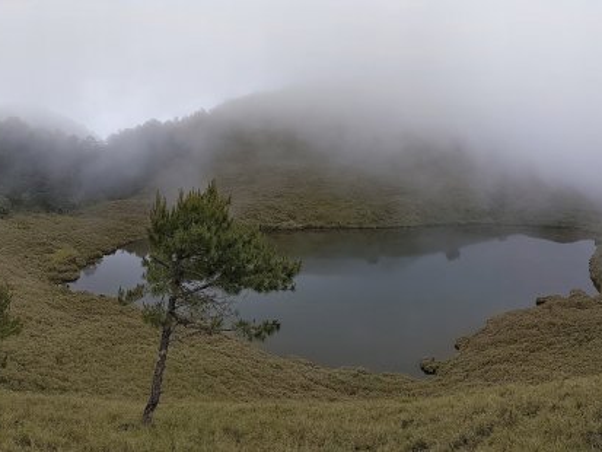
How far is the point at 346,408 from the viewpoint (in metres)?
25.4

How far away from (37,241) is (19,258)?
36.0 feet

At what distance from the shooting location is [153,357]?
124 feet

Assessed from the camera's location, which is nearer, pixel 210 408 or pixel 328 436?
pixel 328 436

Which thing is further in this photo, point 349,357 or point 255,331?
point 349,357

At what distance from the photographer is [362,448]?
18457mm

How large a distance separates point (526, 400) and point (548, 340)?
81.4 ft

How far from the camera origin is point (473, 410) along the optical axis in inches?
787

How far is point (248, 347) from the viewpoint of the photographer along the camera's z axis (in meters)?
44.4

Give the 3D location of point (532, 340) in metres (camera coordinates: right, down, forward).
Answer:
(18.28, 9.03, 41.89)

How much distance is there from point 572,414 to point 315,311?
39988mm

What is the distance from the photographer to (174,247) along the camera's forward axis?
1886 cm

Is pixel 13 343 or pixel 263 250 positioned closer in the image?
pixel 263 250

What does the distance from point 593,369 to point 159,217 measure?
92.3 feet

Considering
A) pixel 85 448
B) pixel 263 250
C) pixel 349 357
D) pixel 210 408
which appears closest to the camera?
pixel 85 448

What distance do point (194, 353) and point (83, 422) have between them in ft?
65.8

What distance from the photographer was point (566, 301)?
170 feet

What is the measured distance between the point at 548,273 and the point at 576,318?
32.7 m

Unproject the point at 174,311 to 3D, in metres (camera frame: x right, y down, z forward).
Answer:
(-4.72, 3.19, 20.40)

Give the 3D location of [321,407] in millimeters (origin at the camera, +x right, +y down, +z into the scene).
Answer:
(998, 8793, 26151)

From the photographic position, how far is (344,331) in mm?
49528

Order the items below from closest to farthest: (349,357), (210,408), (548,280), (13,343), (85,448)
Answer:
1. (85,448)
2. (210,408)
3. (13,343)
4. (349,357)
5. (548,280)

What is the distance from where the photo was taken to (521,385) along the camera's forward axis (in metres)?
25.3
